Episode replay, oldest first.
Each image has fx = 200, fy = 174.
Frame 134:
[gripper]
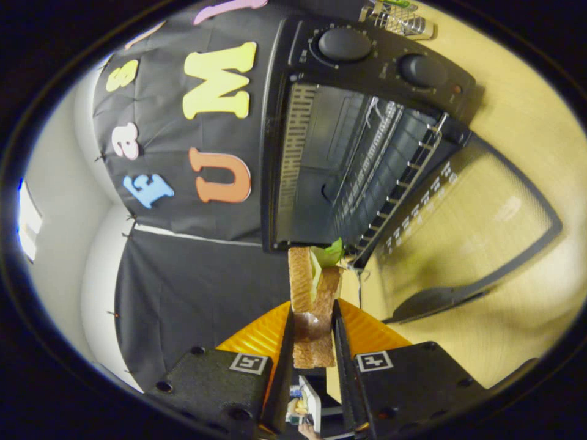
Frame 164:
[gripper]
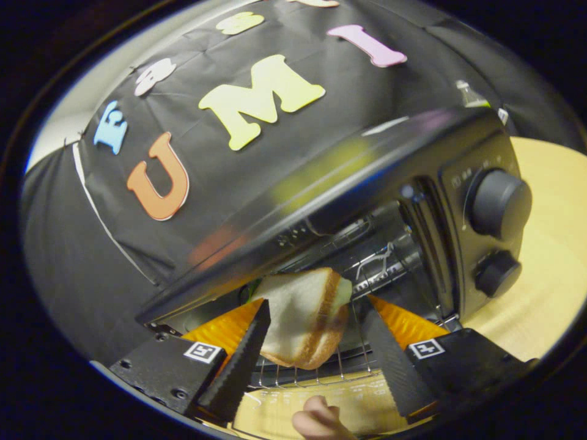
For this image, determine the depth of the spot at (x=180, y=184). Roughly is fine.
59 cm
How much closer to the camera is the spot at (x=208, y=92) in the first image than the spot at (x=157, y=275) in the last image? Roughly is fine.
18 cm
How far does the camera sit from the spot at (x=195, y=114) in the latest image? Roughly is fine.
53 cm
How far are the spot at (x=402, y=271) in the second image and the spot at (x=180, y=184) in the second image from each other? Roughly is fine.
67 cm
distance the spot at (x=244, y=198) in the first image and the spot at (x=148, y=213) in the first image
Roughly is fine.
82 cm
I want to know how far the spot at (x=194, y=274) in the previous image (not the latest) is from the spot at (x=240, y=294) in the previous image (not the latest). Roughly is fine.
31 cm
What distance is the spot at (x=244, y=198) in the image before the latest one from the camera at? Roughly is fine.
88 cm
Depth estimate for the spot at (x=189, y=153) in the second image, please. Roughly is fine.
56 cm
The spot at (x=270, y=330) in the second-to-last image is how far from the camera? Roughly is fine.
10 cm
